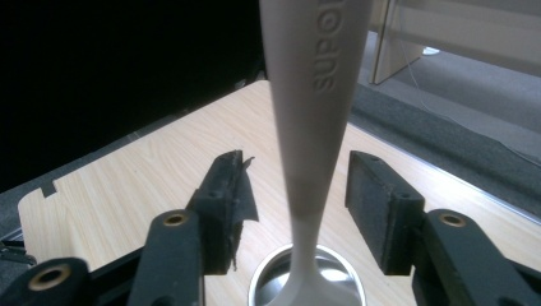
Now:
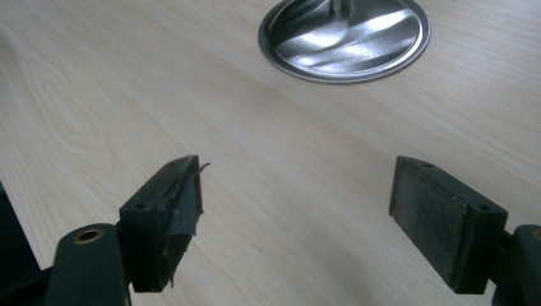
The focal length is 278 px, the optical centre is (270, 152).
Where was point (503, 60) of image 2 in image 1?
out of view
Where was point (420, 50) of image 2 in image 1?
out of view
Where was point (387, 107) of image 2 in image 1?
out of view
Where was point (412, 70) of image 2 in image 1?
out of view
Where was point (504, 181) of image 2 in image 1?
out of view
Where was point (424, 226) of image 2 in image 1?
on the gripper
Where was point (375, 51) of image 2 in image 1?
out of view
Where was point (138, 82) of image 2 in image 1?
out of view
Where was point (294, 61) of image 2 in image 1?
out of view
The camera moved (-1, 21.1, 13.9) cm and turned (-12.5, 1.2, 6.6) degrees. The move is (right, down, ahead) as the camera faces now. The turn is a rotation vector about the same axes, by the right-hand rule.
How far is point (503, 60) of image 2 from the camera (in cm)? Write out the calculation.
Match in image 1: out of view, so can't triangulate
Depth ≈ 20.4 cm
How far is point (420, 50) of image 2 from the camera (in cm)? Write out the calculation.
Match in image 1: out of view, so can't triangulate
Depth ≈ 21.7 cm
